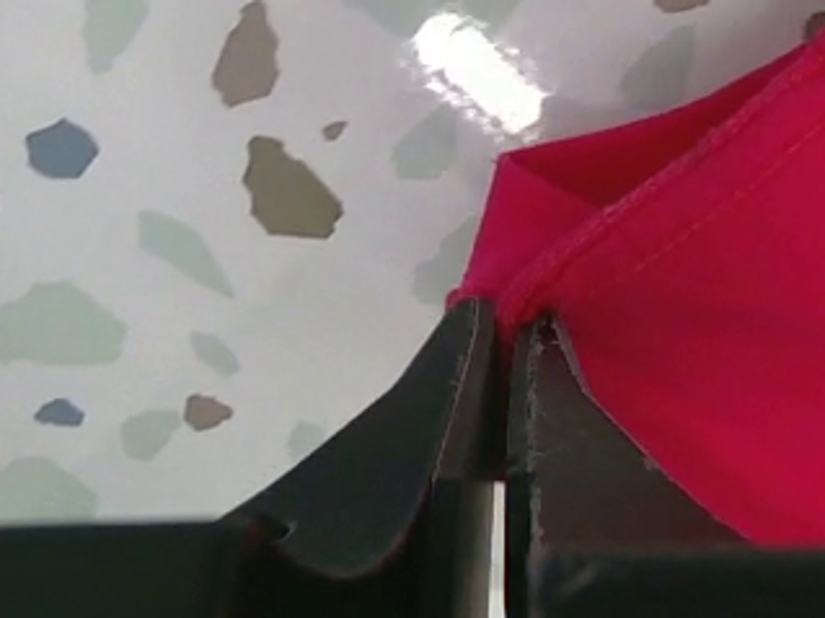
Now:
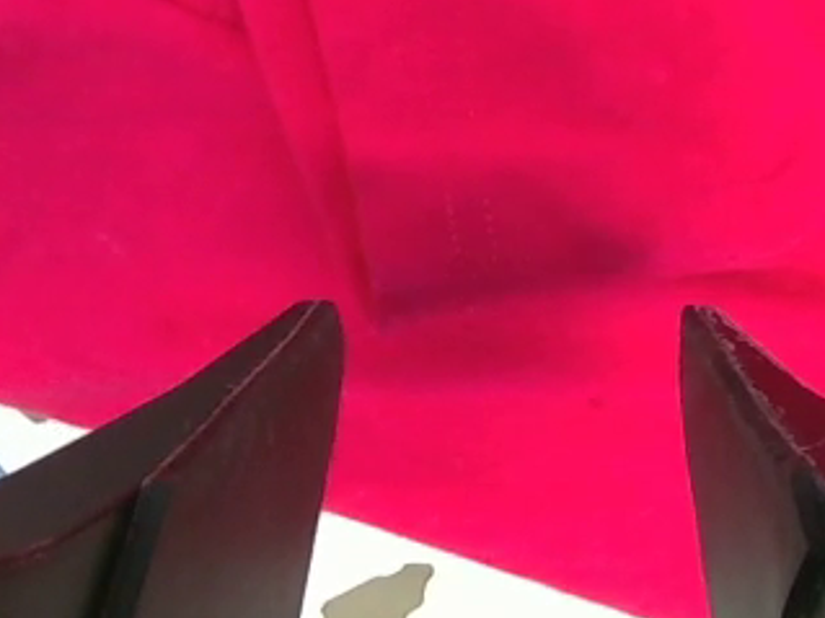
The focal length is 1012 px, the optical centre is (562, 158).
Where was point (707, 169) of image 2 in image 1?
out of view
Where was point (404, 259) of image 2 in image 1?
out of view
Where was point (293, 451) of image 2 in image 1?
on the gripper
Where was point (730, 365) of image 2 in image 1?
on the gripper
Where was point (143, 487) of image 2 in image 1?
on the gripper
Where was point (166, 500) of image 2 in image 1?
on the gripper
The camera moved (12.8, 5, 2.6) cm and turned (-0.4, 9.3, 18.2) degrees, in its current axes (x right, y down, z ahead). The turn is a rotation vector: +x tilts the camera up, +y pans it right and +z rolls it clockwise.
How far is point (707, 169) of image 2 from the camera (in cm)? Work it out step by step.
Match in image 1: out of view, so can't triangulate
Estimated depth ≈ 18.2 cm
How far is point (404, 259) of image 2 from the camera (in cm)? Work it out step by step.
Match in image 1: out of view, so can't triangulate
Estimated depth ≈ 18.3 cm
